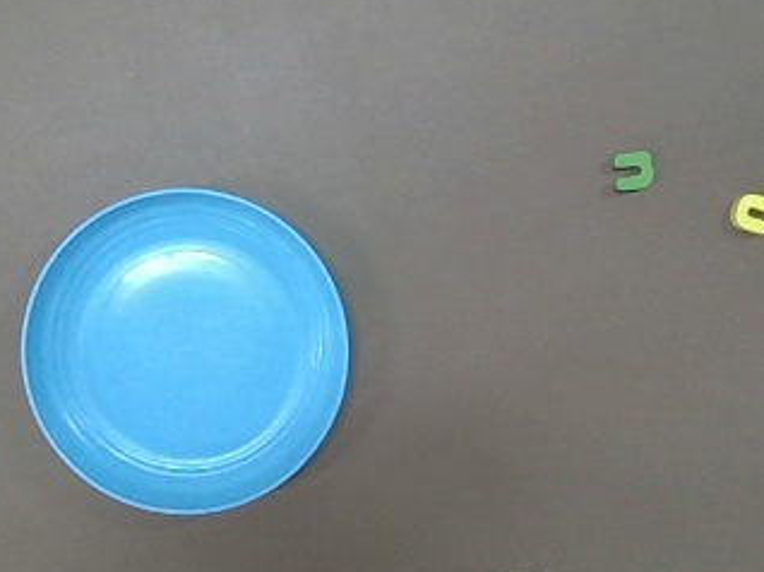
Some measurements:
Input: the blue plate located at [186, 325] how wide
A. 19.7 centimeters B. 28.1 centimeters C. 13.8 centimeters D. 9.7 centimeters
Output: A.
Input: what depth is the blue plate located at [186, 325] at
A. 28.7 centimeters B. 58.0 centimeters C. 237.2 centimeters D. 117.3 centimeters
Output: B.
